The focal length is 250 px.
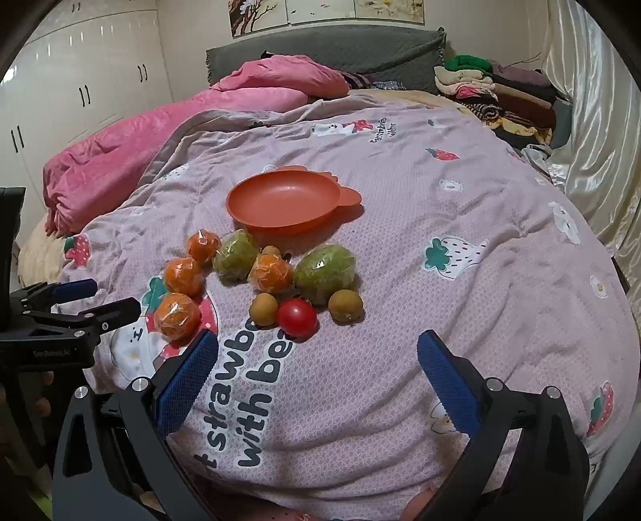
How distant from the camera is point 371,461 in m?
0.117

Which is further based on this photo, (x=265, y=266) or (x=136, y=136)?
(x=136, y=136)

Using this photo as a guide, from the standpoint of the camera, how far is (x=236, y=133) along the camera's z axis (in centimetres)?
49.7

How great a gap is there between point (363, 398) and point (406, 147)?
43.6cm

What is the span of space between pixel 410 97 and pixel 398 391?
1421 millimetres

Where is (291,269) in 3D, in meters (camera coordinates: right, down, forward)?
(-0.023, 0.004, 0.208)

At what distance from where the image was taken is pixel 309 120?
604 mm

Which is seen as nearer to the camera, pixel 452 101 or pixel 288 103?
pixel 288 103

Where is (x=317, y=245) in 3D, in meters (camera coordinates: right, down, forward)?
(-0.001, -0.018, 0.243)

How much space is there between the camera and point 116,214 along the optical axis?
0.331 metres

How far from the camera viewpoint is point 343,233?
24.6 centimetres

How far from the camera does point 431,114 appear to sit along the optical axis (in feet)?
2.154

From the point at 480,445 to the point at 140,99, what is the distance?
3.002 metres

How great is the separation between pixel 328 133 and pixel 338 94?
0.697 meters

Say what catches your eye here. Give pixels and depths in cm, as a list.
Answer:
- lilac strawberry-and-bear quilt (441, 249): 21.4 cm
- empty orange dish (281, 200): 30.4 cm
- pink duvet (160, 132): 43.1 cm
- wrapped fruits (257, 281): 19.9 cm

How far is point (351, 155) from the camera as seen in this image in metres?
0.391

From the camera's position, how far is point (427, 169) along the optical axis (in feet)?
1.100
